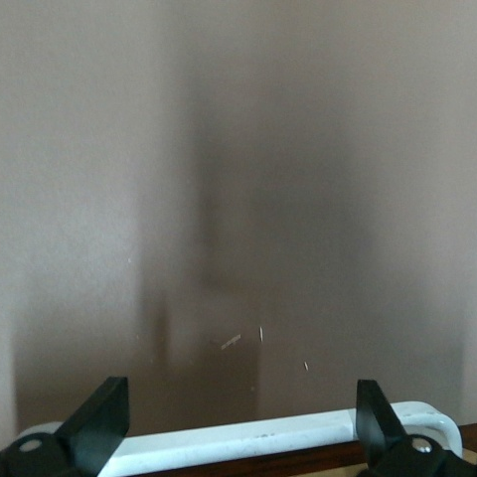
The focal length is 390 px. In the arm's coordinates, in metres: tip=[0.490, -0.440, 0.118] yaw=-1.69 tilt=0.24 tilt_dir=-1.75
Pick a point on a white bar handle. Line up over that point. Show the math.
White bar handle: at (275, 437)
Going straight down, the gripper lands at: (213, 309)
Offset right in the image ≈ 0.010 m
Offset up in the image ≈ -0.018 m
Image right, in the arm's axes = (cos(yaw), sin(yaw)) = (cos(-1.69), sin(-1.69)) = (-0.119, -0.993)
Image up, in the arm's axes = (-sin(yaw), cos(yaw)) = (0.993, -0.119)
Move = offset right · image right + offset up · image up = 0.010 · (-0.119, -0.993) + (-0.018) · (0.993, -0.119) = (-0.019, -0.008) m
Goal = tip + move = (0.490, -0.440) + (-0.019, -0.008) = (0.471, -0.448) m
Distance to move = √((-0.019)² + (-0.008)²) = 0.021 m
Lined up already (within 0.02 m)? 0.021 ≥ 0.02, so no
